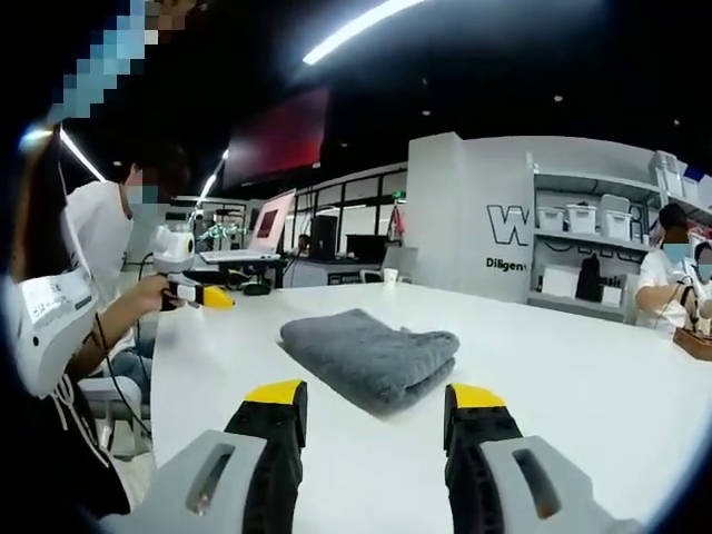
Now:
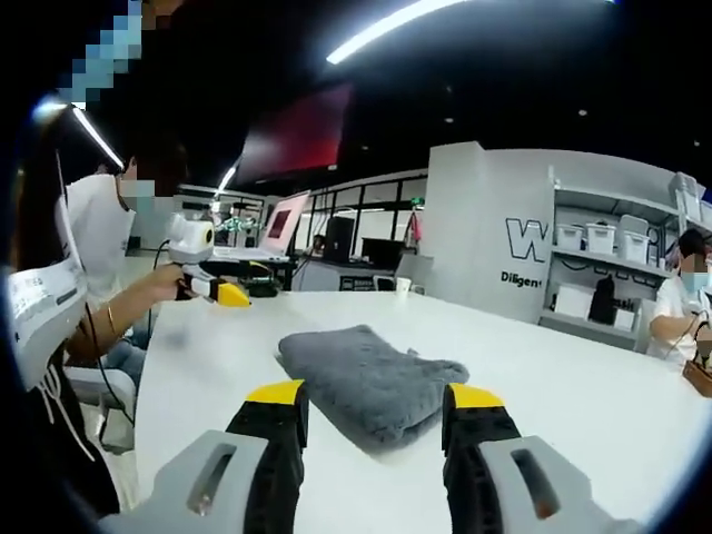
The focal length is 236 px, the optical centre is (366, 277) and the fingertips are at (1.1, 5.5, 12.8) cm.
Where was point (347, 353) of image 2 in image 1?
[345, 333]
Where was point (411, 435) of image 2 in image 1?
[412, 396]
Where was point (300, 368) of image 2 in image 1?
[303, 349]
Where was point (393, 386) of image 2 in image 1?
[391, 355]
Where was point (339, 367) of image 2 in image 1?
[340, 345]
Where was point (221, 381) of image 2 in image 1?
[224, 374]
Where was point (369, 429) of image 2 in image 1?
[374, 392]
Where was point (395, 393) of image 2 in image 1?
[394, 361]
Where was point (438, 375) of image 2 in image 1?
[431, 344]
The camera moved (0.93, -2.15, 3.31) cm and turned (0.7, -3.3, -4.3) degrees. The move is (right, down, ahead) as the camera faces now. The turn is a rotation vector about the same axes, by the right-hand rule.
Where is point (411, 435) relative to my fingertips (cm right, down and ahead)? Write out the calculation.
Same point in image 1: (412, 396)
Lens distortion: too large to triangulate
Depth ≈ 21.0 cm
Right of the camera ≈ 4.8 cm
Down from the camera ≈ 17.0 cm
From the fingertips = (right, down, depth) - fingertips = (4.8, 17.0, 21.0) - (1.1, 5.5, 12.8) = (3.7, 11.5, 8.2) cm
If I closed now, would that point be between the fingertips? no
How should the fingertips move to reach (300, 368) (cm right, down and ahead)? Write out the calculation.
Same point in image 1: (303, 349)
Lens distortion: too large to triangulate
Depth ≈ 29.4 cm
Right of the camera ≈ -8.9 cm
Down from the camera ≈ 12.3 cm
From the fingertips = (right, down, depth) - fingertips = (-8.9, 12.3, 29.4) - (1.1, 5.5, 12.8) = (-10.0, 6.8, 16.6) cm
If I closed now, would that point be between the fingertips? no
